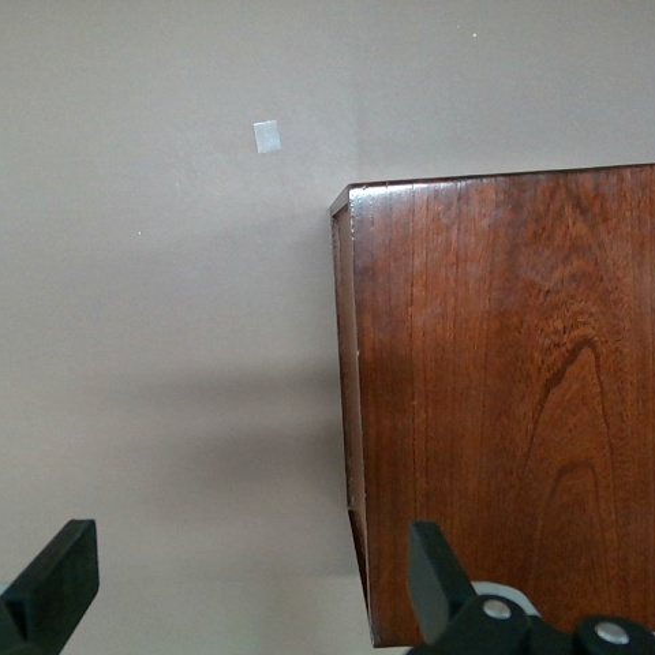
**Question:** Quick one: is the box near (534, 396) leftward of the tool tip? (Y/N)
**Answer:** N.

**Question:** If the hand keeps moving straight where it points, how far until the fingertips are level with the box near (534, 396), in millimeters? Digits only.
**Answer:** 203

